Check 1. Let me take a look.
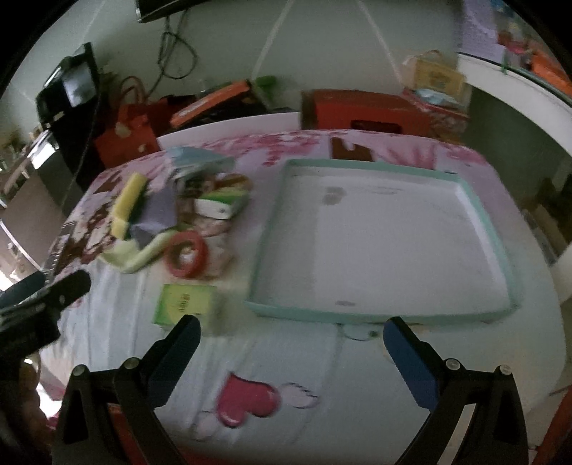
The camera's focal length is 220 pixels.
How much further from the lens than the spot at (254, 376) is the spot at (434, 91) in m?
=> 0.284
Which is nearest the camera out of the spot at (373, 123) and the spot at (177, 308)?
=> spot at (177, 308)
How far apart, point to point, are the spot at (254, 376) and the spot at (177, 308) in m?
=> 0.097
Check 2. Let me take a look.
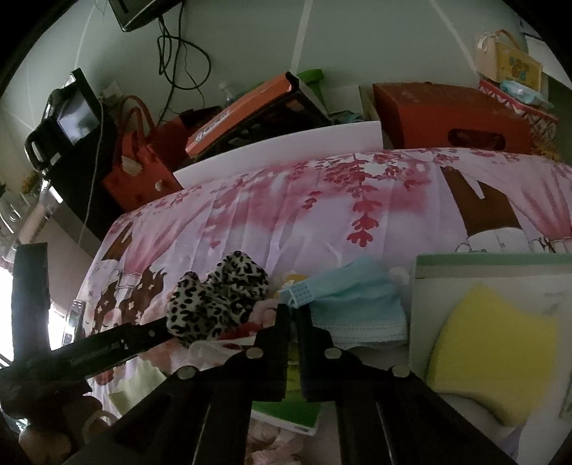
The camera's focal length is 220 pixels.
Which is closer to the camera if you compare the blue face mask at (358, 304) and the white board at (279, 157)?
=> blue face mask
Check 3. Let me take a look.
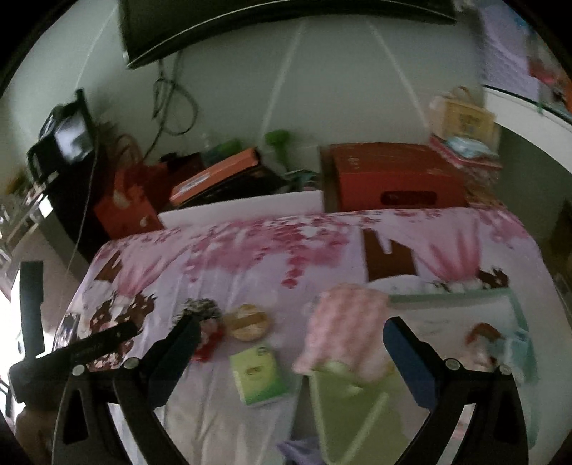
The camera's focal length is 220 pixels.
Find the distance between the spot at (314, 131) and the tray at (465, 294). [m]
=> 0.607
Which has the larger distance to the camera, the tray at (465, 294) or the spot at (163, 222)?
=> spot at (163, 222)
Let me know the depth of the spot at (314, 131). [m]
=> 0.612
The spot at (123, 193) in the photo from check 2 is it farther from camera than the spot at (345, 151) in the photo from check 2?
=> Yes.
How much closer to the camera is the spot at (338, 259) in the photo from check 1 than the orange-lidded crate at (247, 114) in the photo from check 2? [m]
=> 0.062
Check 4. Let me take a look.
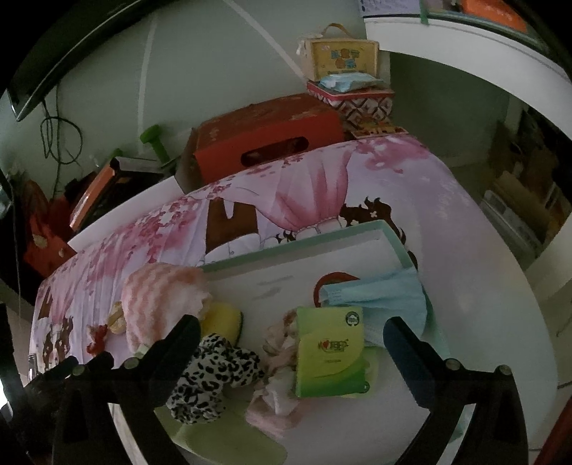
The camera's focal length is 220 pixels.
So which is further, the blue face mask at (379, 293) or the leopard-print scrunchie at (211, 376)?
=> blue face mask
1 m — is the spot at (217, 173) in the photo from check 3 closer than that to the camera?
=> Yes.
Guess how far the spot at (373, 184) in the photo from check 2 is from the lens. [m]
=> 0.236
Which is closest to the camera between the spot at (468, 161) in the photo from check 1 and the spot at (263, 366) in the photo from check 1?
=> spot at (263, 366) in the photo from check 1
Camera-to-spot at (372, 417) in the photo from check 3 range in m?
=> 0.132
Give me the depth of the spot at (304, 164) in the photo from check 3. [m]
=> 0.675
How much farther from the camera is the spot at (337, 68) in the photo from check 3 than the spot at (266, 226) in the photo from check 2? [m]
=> 0.213
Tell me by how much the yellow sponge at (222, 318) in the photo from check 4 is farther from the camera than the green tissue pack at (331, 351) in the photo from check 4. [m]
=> 0.057
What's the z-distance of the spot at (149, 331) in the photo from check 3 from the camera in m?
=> 0.283
